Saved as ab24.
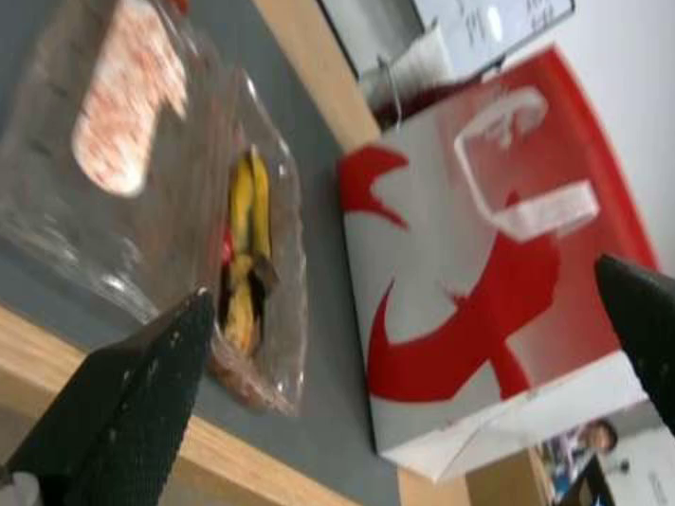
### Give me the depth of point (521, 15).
around 2.898 meters

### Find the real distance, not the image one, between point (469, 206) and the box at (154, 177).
around 0.317 meters

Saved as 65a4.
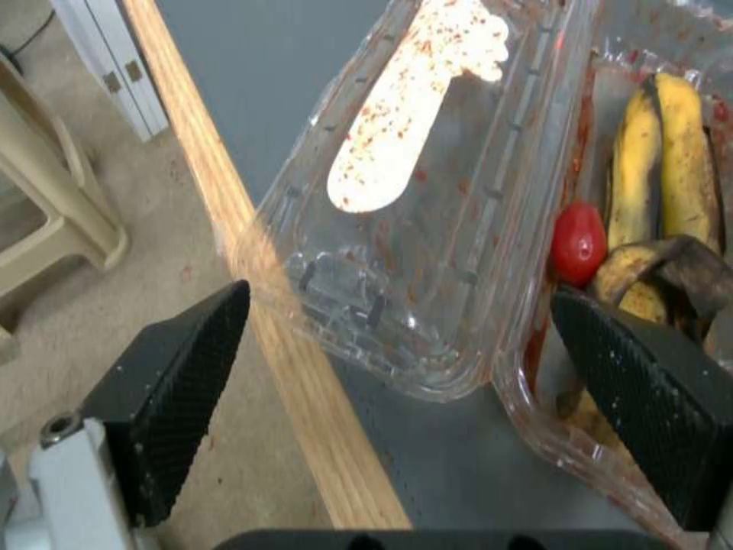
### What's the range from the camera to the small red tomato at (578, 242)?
around 0.146 meters

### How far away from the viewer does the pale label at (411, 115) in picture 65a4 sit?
around 0.164 meters

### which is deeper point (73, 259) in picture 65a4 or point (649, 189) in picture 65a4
point (73, 259) in picture 65a4

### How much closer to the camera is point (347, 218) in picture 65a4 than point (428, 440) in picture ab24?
0.299 meters

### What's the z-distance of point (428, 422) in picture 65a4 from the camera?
around 0.136 meters

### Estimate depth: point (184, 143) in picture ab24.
around 0.286 meters

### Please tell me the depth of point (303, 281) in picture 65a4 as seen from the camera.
around 0.157 meters

